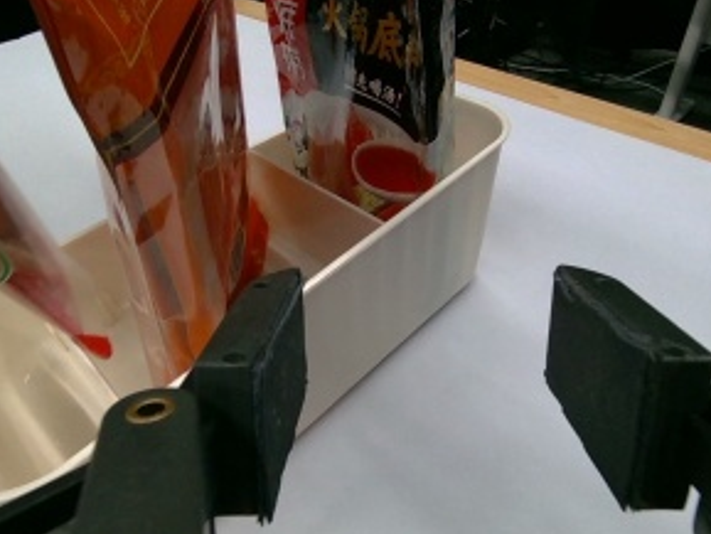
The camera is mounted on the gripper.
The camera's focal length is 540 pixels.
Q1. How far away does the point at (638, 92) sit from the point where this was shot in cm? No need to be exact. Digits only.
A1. 171

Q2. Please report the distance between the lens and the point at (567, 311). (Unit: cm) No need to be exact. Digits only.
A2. 9

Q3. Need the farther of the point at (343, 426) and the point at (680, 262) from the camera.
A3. point at (680, 262)

